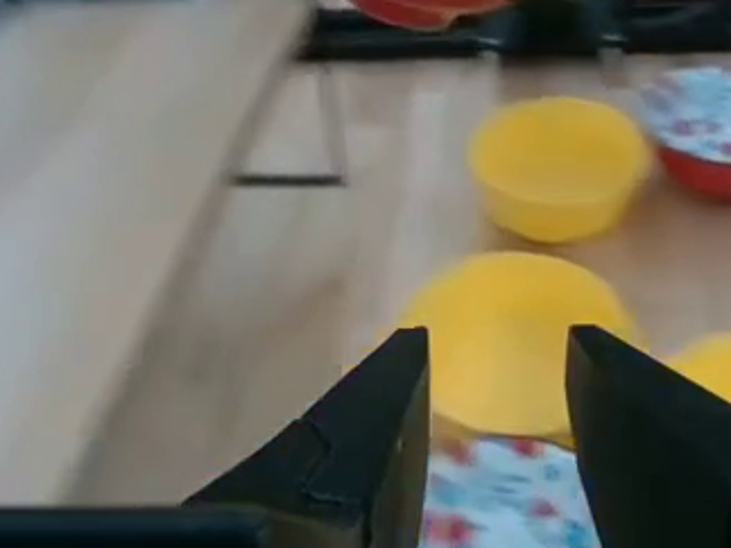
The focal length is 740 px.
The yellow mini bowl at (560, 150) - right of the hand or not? yes
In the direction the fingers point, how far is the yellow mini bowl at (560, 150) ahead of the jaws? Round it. about 43cm
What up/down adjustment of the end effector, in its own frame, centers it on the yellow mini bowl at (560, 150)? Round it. 7cm down
